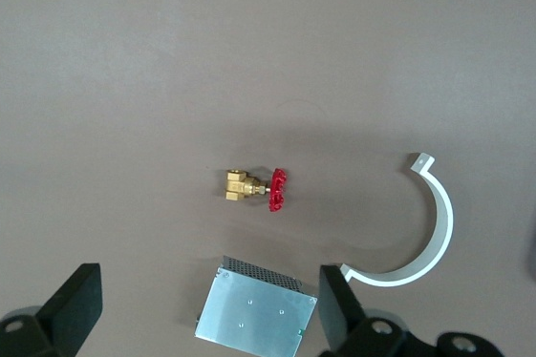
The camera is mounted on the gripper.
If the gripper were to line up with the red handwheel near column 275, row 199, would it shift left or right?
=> right
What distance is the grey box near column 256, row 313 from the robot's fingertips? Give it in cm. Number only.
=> 33.1
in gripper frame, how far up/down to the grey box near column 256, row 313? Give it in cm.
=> down by 17.2
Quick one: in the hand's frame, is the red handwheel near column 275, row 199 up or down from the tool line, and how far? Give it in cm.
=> down by 2.5
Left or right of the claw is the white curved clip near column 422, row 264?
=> right
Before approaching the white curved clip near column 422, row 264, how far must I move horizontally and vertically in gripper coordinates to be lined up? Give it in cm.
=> right by 25.3; down by 11.8
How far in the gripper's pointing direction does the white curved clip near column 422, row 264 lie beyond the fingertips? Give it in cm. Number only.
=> 30.0
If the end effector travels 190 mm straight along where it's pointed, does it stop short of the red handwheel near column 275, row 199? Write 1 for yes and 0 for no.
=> 1
